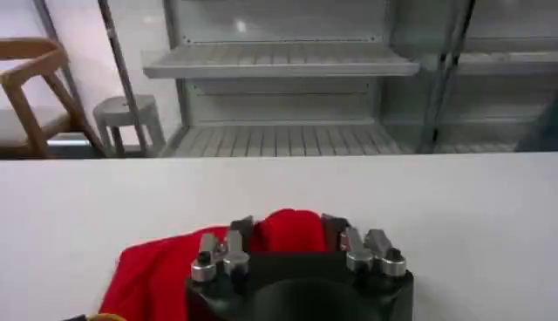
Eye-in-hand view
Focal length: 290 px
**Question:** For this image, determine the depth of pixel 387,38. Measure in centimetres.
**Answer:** About 118.8 centimetres from the camera.

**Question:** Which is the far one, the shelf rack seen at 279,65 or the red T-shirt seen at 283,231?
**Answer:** The more distant is the shelf rack.

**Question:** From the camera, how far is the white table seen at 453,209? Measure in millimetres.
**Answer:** I'd estimate 245 millimetres.

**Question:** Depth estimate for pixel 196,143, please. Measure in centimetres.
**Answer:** The depth is 127.6 centimetres.

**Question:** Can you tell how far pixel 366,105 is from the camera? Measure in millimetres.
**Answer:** Pixel 366,105 sits about 1326 millimetres away.

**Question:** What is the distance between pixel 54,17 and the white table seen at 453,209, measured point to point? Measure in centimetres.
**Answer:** Straight line: 186.9 centimetres.

